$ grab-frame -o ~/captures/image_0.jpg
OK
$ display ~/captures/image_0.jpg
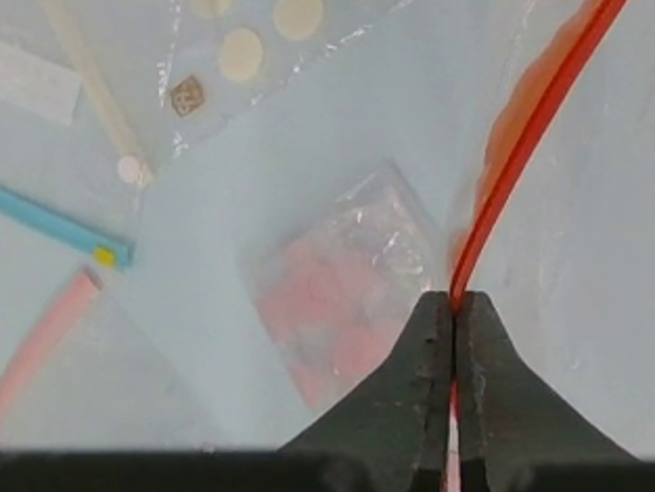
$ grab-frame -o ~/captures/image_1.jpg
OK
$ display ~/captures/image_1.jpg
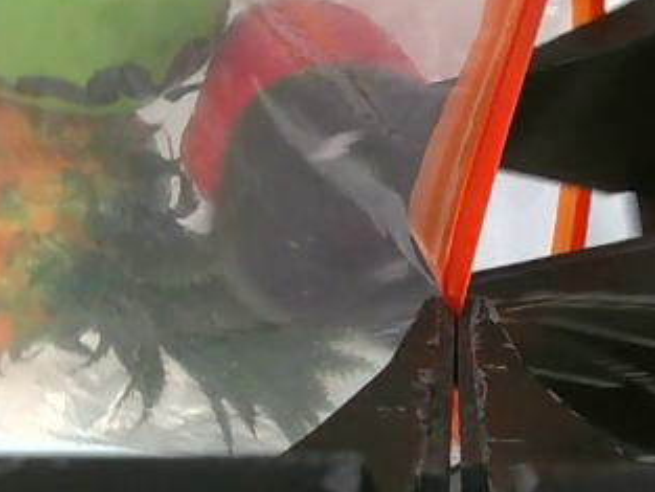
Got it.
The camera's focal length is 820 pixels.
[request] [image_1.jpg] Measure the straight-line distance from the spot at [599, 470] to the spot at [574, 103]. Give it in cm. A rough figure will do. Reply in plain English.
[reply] My estimate is 18 cm.
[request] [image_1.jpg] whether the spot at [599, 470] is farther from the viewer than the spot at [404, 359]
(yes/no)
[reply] no
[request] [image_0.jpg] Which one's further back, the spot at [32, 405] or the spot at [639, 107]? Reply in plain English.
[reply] Farther: the spot at [32, 405]
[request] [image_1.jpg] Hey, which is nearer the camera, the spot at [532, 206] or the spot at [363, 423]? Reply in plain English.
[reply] The spot at [363, 423], it seems.
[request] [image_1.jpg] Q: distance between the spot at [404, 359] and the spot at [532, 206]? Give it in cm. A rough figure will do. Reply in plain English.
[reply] Estimated: 49 cm.
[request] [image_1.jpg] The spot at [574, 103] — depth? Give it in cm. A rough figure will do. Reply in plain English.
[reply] 20 cm.
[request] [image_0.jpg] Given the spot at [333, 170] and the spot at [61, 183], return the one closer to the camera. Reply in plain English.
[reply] Looks like the spot at [333, 170].
